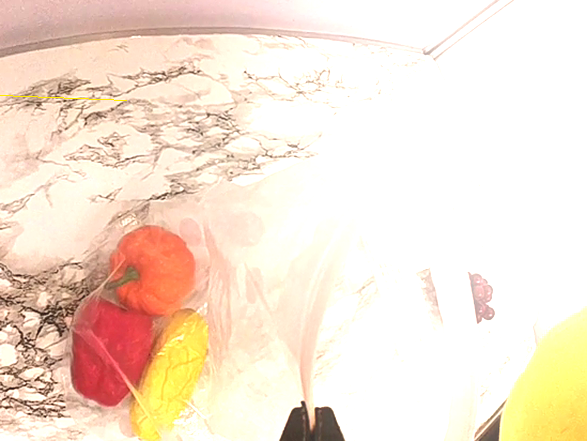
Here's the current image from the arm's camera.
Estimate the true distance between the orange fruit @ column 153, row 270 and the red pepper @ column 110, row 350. Straight line: 3.0 inches.
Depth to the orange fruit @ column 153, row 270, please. The depth is 11.1 inches.
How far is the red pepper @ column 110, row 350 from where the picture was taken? The depth is 9.8 inches.
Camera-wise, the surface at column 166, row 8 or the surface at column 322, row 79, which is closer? The surface at column 166, row 8 is nearer the lens.
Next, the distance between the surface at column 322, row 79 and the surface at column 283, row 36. 3.7 inches or so.
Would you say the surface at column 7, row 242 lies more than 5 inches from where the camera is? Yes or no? Yes
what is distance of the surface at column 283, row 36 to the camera 20.2 inches from the camera.
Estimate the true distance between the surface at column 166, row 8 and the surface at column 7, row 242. Approximately 13.6 inches.
